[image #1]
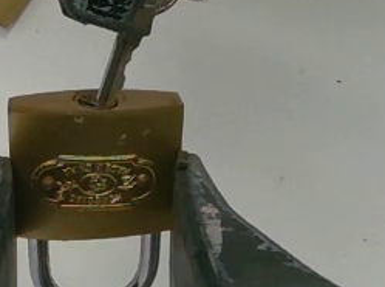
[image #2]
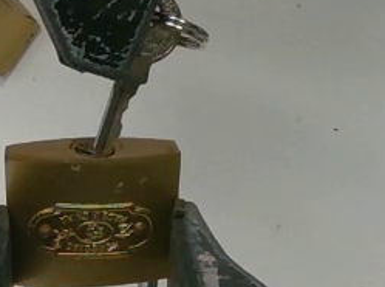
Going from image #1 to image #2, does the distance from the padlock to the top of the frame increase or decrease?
increase
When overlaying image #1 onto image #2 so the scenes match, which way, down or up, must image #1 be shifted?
down
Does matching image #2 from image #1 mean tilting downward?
no
